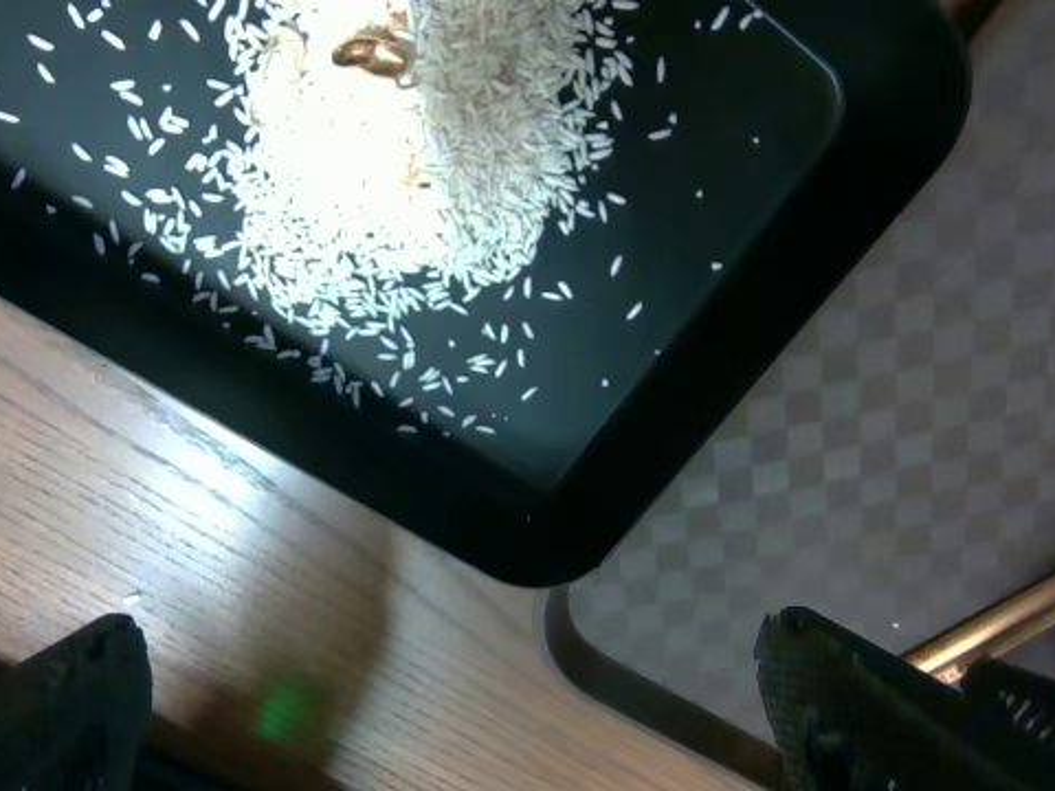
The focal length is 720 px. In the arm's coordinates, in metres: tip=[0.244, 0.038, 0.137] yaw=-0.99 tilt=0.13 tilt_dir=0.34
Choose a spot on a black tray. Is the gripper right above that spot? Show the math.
Black tray: pixel (818, 99)
Spot straight below the gripper: (434, 353)
Error right in the picture ≈ 0.111 m
Error up in the picture ≈ 0.079 m
Picture right, in the arm's axes = (cos(yaw), sin(yaw)) = (cos(-0.99), sin(-0.99)) = (0.549, -0.836)
Picture up, in the arm's axes = (-sin(yaw), cos(yaw)) = (0.836, 0.549)
Move = error right * picture right + error up * picture up = 0.111 * (0.549, -0.836) + 0.079 * (0.836, 0.549) = (0.127, -0.049) m
New position = tip + move = (0.244, 0.038) + (0.127, -0.049) = (0.371, -0.011) m
Length of the move = sqrt(0.127^2 + (-0.049)^2) = 0.136 m
Lined up (within 0.02 m)? 0.136 >= 0.02, so no
